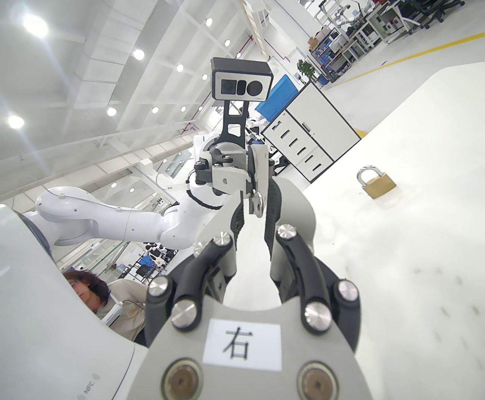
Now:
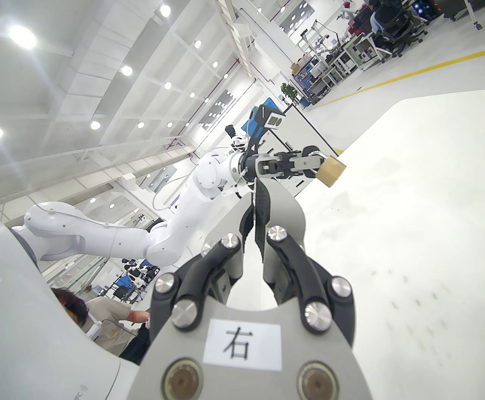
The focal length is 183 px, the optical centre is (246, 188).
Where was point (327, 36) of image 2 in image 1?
[348, 6]
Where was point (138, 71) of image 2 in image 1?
[149, 54]
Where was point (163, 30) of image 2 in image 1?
[173, 9]
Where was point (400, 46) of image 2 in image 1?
[430, 16]
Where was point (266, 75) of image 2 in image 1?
[281, 52]
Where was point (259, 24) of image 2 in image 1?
out of view
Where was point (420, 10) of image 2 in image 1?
out of view
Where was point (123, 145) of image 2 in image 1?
[139, 131]
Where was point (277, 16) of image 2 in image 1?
out of view
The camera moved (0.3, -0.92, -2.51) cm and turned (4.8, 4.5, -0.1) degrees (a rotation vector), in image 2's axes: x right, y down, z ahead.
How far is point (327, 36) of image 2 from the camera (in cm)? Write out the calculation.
Match in image 1: (348, 6)
Lens distortion: too large to triangulate
Depth ≈ 525.0 cm
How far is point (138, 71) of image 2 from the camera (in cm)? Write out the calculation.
Match in image 1: (149, 54)
Lens distortion: too large to triangulate
Depth ≈ 406.9 cm
